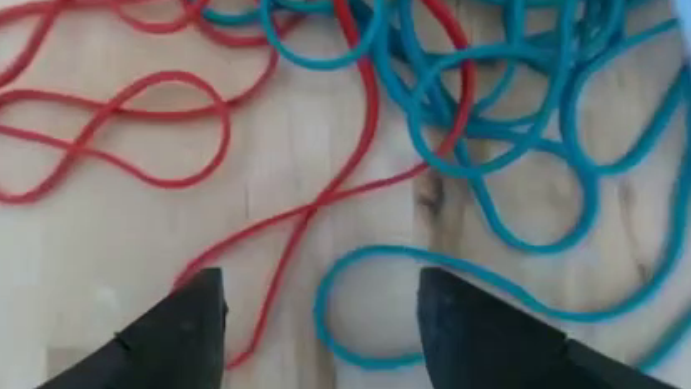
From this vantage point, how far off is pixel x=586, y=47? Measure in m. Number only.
0.135

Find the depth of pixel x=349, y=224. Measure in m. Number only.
0.129

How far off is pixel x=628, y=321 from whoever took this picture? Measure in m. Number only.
0.136

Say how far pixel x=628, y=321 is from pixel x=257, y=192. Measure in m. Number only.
0.093

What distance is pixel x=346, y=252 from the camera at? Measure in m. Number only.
0.129

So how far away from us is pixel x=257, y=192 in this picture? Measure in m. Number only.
0.127

